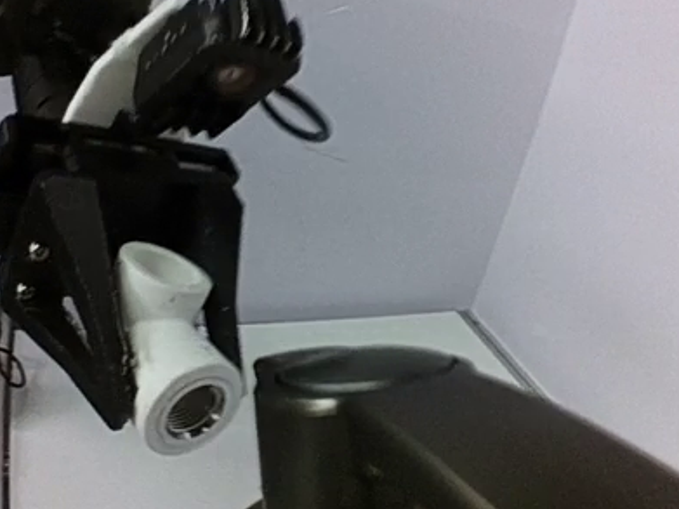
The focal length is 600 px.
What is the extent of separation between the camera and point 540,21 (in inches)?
32.28

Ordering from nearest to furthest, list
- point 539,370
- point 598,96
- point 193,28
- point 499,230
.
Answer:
point 193,28, point 598,96, point 539,370, point 499,230

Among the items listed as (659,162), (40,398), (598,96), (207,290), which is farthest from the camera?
(598,96)

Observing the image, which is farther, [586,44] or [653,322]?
[586,44]

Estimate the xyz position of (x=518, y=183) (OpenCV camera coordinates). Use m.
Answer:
(0.298, -0.119, 0.965)

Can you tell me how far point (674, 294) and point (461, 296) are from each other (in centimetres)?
41.9

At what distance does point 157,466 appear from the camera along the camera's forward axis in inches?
23.58

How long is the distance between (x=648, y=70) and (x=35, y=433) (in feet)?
2.92

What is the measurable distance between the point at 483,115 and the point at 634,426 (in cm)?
50.8

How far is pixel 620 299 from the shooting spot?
771 mm

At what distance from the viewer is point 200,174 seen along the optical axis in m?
0.22

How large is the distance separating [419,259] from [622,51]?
455 mm

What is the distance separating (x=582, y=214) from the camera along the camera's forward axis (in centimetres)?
83.8

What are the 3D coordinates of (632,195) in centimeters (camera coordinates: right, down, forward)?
(40.0, -7.9, 74.8)

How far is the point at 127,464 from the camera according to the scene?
58.9 cm

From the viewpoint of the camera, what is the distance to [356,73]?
0.76m

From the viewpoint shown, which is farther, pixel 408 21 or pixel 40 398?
pixel 408 21

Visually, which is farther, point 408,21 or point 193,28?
point 408,21

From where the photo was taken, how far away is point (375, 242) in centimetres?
91.2

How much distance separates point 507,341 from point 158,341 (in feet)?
2.93

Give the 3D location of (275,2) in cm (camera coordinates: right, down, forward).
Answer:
(-1.9, -7.2, 16.1)

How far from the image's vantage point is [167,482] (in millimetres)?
585

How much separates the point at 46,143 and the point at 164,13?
61 mm
